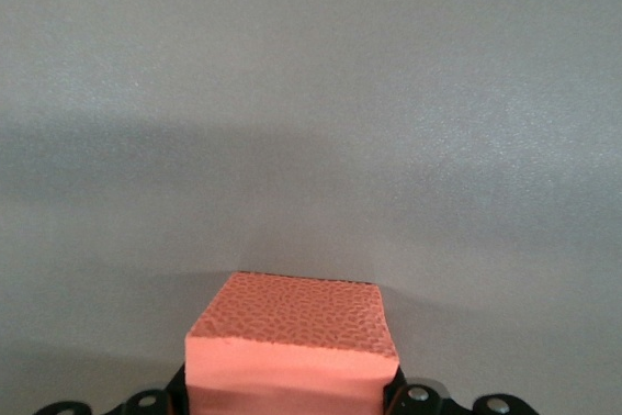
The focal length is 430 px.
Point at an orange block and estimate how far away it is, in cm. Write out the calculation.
Position in the image: (291, 357)
Opposite edges: (185, 366), (397, 366)
Apparent span = 397 - 185 = 212 px
True span ≈ 5.8 cm
Depth = focal length × true span / apparent span = 430 × 5.8 / 212 = 11.8 cm
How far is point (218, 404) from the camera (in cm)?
11.6
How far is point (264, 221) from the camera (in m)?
0.172
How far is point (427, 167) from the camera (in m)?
0.170
